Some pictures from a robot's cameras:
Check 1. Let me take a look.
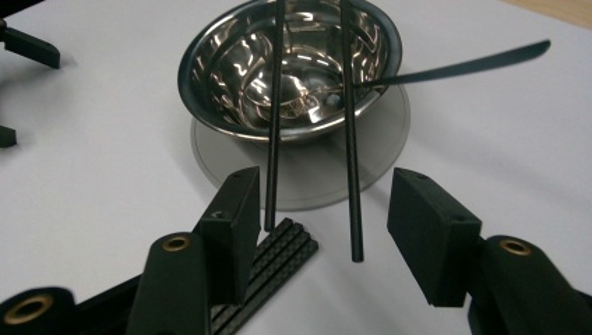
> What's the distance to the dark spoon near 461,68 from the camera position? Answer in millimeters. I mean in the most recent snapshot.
124 mm
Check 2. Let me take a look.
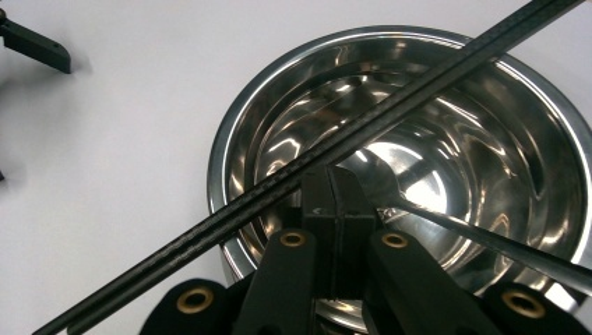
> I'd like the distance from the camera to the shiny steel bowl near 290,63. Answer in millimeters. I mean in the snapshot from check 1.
234 mm
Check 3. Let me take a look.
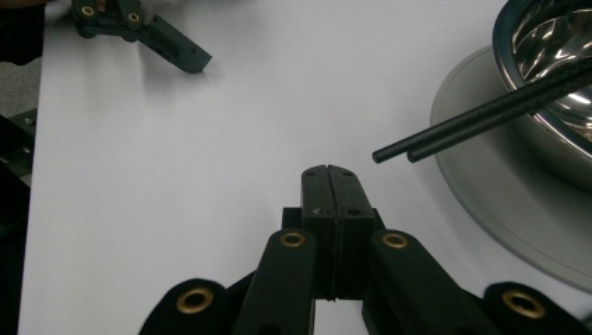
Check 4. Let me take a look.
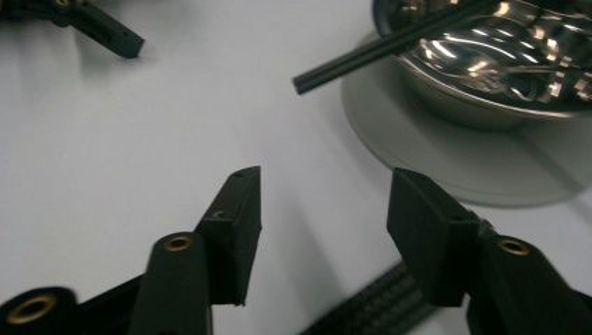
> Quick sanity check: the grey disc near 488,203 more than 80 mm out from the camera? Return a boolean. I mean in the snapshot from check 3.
true
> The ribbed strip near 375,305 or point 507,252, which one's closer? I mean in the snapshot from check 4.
point 507,252
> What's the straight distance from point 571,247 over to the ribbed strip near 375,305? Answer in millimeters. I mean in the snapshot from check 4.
98 mm
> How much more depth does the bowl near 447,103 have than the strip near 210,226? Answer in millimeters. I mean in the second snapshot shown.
55 mm
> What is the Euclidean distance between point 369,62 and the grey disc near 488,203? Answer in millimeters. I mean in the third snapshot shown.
113 mm
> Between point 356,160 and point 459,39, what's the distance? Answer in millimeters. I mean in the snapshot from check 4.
107 mm
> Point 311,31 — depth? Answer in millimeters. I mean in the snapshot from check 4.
232 mm
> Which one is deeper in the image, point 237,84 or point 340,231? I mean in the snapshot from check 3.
point 237,84
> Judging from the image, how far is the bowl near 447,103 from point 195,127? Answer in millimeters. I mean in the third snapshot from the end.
147 mm
